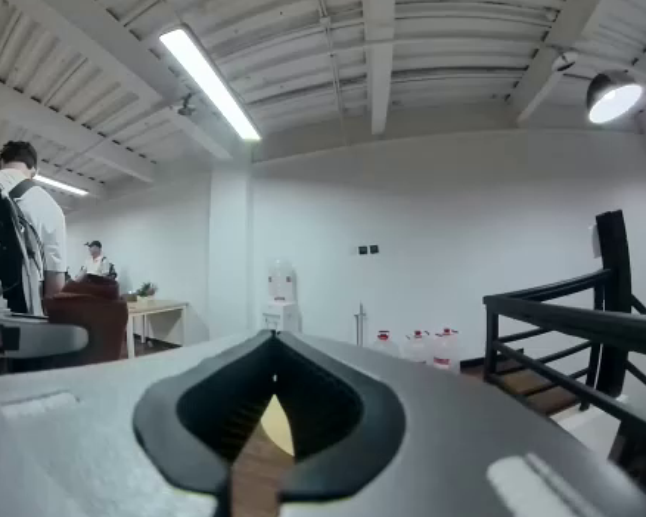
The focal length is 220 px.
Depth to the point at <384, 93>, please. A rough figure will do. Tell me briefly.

176 cm, roughly.

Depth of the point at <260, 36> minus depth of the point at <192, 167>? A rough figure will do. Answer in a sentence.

Depth difference is -164 cm.

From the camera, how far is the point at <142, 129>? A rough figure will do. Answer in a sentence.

The camera is 203 cm from the point at <142, 129>.

